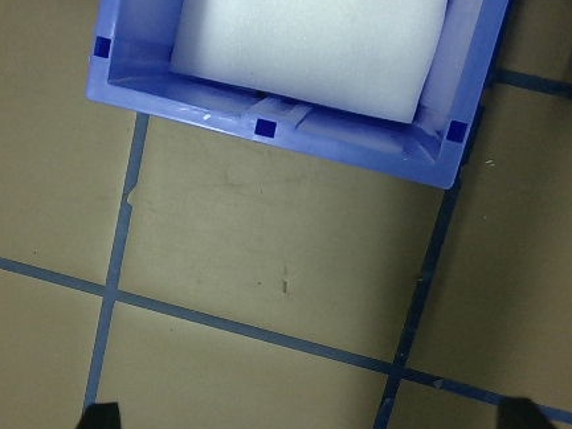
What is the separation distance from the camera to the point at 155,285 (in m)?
0.490

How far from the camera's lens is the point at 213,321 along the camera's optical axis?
49.2cm

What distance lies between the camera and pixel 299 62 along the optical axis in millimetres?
409

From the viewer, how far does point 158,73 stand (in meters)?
0.395

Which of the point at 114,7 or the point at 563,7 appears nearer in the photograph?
the point at 114,7

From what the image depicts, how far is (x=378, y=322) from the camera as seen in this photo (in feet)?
1.569

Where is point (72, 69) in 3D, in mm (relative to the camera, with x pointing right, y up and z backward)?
(-163, 110, -456)

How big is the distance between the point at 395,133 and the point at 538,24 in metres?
0.128

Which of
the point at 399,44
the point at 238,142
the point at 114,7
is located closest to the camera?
the point at 114,7

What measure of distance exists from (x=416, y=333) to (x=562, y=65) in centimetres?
21.8

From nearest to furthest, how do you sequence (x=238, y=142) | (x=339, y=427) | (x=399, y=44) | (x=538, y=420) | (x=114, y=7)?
(x=538, y=420), (x=114, y=7), (x=399, y=44), (x=238, y=142), (x=339, y=427)

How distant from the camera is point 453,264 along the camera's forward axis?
0.462m

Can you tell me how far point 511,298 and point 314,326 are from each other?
148mm

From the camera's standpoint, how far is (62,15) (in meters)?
0.448

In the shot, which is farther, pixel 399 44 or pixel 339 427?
pixel 339 427

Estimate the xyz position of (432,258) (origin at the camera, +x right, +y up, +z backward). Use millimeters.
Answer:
(109, -33, -463)

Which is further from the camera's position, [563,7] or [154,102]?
[563,7]

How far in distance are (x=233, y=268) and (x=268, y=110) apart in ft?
0.559

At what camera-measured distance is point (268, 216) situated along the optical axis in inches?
18.41

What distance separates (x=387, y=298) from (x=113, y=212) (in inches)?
8.80

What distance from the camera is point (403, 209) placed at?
456mm

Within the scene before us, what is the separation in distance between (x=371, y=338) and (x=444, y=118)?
22.0 centimetres

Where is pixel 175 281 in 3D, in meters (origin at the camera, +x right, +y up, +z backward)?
(-0.088, -0.053, -0.488)
